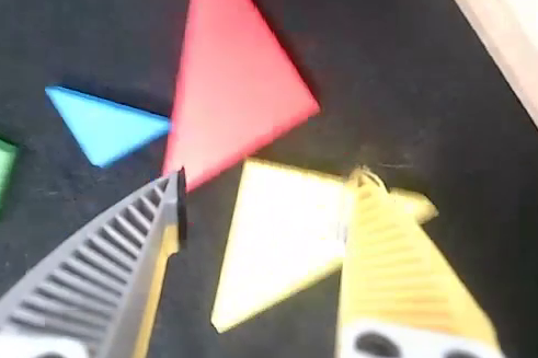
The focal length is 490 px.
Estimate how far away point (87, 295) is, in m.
0.087
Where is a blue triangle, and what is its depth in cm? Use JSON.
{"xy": [109, 128], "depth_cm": 19.3}
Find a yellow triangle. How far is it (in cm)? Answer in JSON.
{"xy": [284, 243], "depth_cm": 19.3}
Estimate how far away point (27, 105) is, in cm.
20.9
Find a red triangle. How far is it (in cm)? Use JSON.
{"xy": [243, 94], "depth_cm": 18.7}
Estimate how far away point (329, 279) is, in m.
0.196
